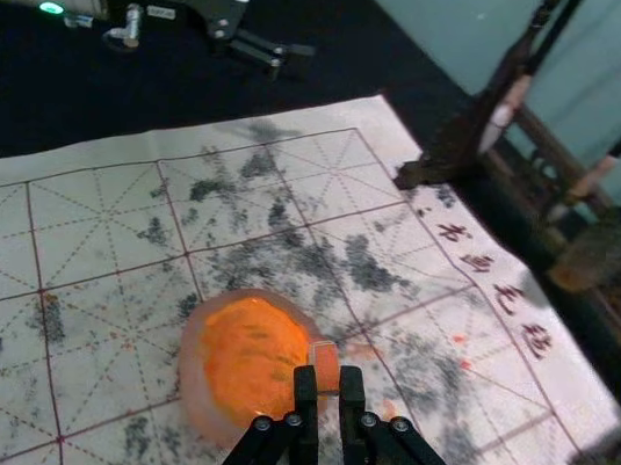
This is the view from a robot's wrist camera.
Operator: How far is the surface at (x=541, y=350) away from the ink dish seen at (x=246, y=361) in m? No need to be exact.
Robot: 0.21
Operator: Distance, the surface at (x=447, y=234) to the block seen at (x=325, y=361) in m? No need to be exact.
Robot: 0.26
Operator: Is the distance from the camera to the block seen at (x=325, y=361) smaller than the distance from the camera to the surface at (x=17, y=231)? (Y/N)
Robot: Y.
